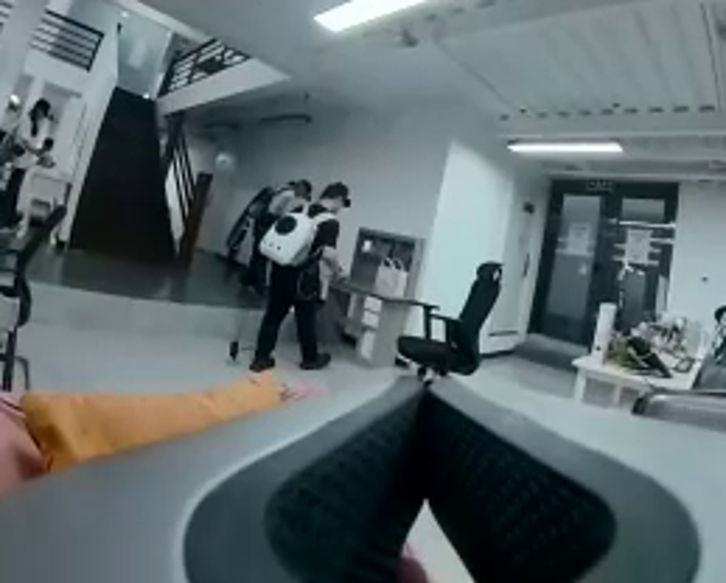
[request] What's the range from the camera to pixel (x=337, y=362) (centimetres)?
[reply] 401.1 centimetres
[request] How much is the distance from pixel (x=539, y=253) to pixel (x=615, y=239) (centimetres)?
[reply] 104.2 centimetres
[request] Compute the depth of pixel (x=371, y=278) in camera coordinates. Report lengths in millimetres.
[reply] 4510 millimetres
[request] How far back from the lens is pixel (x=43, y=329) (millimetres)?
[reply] 2906 millimetres
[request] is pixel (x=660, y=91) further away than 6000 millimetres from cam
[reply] no
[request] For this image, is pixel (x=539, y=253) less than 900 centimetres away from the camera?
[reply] yes
